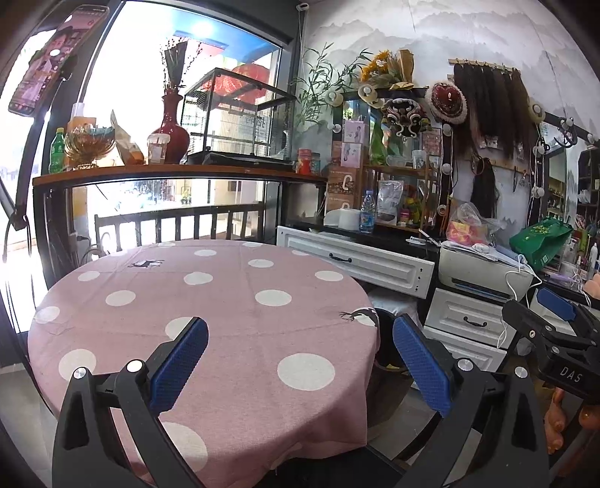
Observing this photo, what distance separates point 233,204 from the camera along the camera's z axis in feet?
5.574

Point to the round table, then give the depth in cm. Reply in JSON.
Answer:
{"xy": [210, 300], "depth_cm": 40.3}

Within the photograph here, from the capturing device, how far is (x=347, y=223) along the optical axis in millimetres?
1061

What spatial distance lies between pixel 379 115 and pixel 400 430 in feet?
5.520

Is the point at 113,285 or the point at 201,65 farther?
the point at 201,65

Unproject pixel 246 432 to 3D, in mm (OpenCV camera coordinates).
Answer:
(-51, 169, 163)

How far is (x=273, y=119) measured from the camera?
157.3 centimetres

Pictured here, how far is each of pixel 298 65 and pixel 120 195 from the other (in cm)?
159.4

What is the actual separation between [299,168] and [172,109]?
32.16 inches

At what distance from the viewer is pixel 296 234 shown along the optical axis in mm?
1129

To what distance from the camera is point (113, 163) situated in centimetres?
64.4

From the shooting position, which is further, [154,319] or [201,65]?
[201,65]

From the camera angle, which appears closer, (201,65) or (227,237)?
(201,65)

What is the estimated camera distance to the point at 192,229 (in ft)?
4.790

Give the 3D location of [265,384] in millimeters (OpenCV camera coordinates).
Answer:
(-40, 151, 230)

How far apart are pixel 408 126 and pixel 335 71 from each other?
2.238ft

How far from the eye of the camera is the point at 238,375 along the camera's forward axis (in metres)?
0.238

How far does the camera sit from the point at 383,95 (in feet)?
3.541
